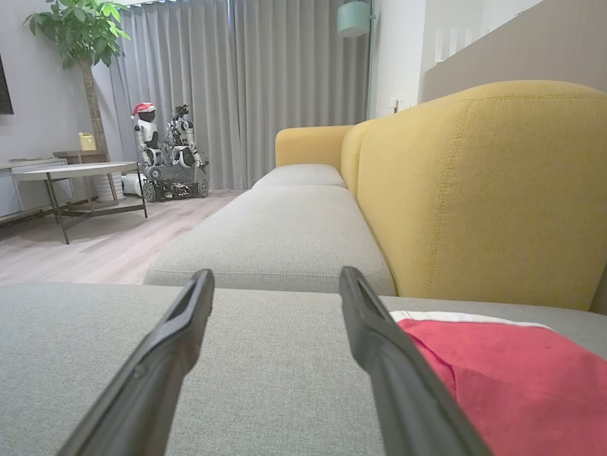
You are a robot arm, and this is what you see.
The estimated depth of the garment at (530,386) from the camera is 0.19 m.
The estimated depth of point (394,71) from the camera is 2.31 m.
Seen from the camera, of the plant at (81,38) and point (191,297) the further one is the plant at (81,38).
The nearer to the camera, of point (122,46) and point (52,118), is point (52,118).
